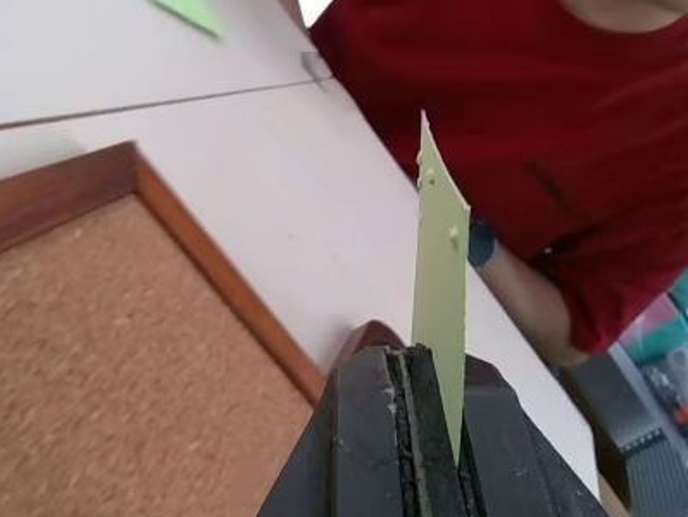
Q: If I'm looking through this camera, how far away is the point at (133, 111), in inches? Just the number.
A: 11.6
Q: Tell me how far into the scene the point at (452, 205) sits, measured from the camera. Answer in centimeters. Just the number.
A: 8.9
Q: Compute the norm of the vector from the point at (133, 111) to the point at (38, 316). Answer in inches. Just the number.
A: 5.7
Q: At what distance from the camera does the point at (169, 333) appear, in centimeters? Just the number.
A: 21.0
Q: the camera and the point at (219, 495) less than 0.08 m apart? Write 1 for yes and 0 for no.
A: 0
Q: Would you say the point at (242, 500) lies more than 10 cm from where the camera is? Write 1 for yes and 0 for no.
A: 1
